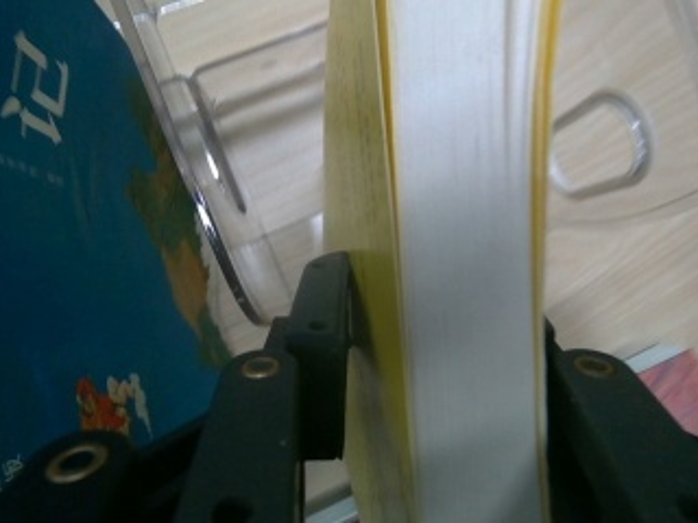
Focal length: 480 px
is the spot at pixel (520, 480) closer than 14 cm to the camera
Yes.

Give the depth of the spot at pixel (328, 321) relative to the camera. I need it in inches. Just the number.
3.2

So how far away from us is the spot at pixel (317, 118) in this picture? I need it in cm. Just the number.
27.6

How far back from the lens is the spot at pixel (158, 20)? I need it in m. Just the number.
0.267

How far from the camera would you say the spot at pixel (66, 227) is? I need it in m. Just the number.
0.133

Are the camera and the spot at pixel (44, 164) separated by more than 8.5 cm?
Yes.

